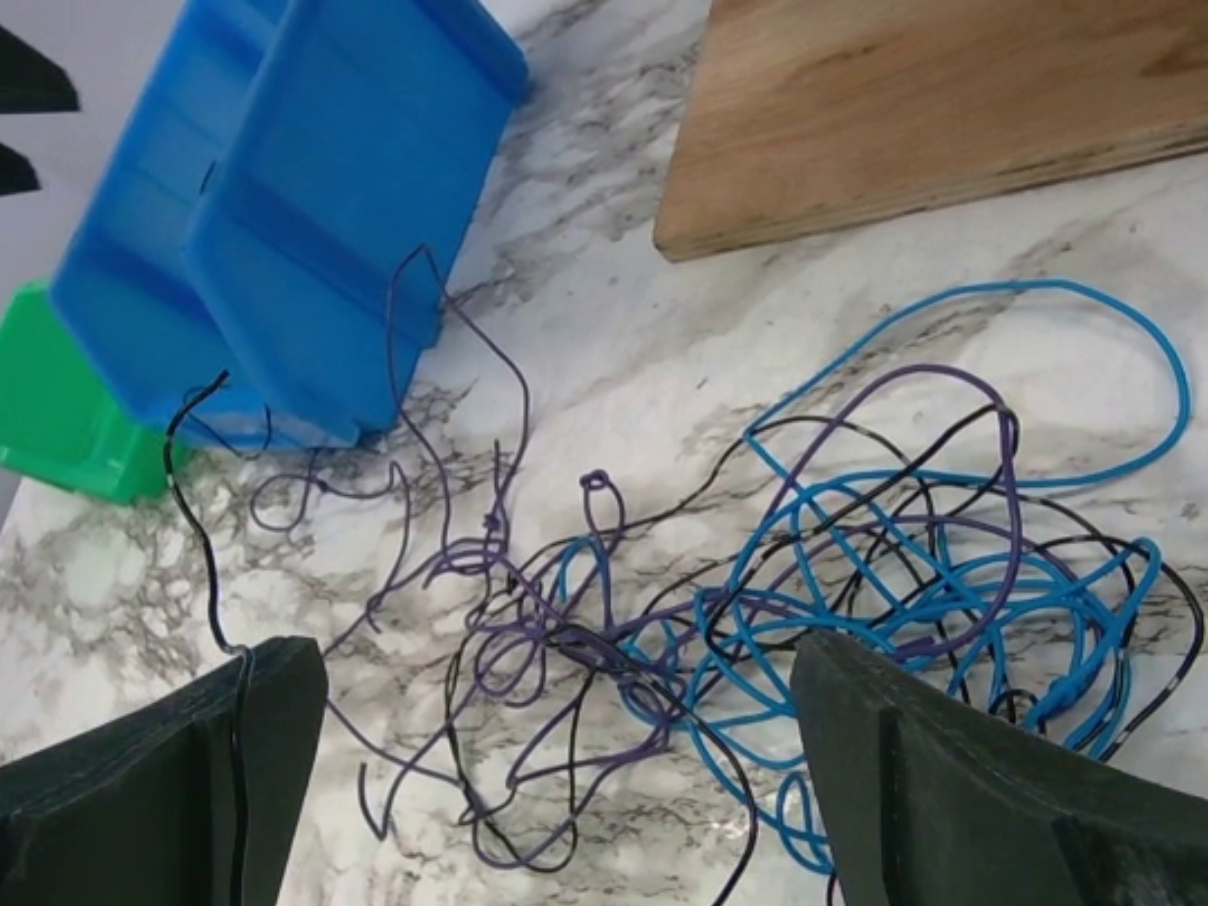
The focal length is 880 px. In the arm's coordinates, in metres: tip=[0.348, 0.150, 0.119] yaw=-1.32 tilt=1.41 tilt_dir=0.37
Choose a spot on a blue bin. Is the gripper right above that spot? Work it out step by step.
Blue bin: pixel (309, 139)
Where the gripper would land: (813, 775)
Error right in the image ~ -0.133 m
Error up in the image ~ 0.248 m
Image right, in the arm's axes = (cos(yaw), sin(yaw)) = (cos(-1.32), sin(-1.32)) = (0.248, -0.969)
Image up, in the arm's axes = (-sin(yaw), cos(yaw)) = (0.969, 0.248)
Move = error right * image right + error up * image up = -0.133 * (0.248, -0.969) + 0.248 * (0.969, 0.248) = (0.207, 0.190) m
New position = tip + move = (0.348, 0.150) + (0.207, 0.190) = (0.555, 0.340) m
Length of the move = sqrt(0.207**2 + 0.190**2) = 0.281 m
Lined up (within 0.02 m)? 0.281 >= 0.02, so no
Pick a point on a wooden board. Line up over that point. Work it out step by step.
Wooden board: pixel (837, 112)
Where the gripper would land: (813, 775)
Error right in the image ~ 0.046 m
Error up in the image ~ 0.200 m
Image right, in the arm's axes = (cos(yaw), sin(yaw)) = (cos(-1.32), sin(-1.32)) = (0.248, -0.969)
Image up, in the arm's axes = (-sin(yaw), cos(yaw)) = (0.969, 0.248)
Move = error right * image right + error up * image up = 0.046 * (0.248, -0.969) + 0.200 * (0.969, 0.248) = (0.205, 0.005) m
New position = tip + move = (0.348, 0.150) + (0.205, 0.005) = (0.553, 0.155) m
Length of the move = sqrt(0.205**2 + 0.005**2) = 0.205 m
Lined up already (within 0.02 m)? 0.205 >= 0.02, so no
